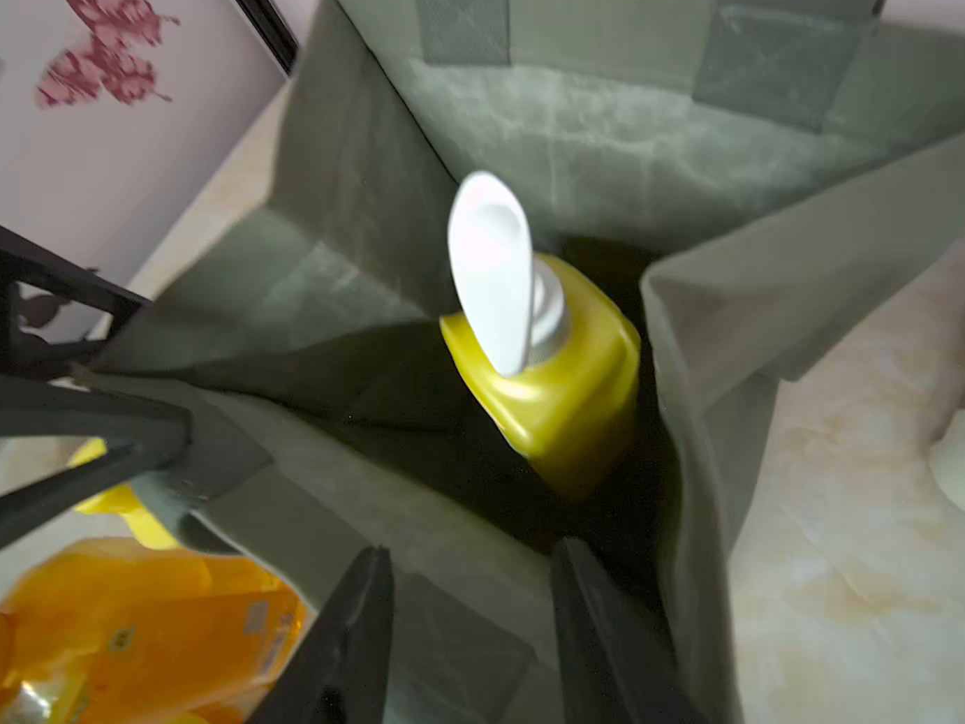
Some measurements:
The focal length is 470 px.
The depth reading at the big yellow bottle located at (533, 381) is eighteen centimetres.
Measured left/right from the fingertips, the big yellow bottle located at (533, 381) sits two centimetres to the right.
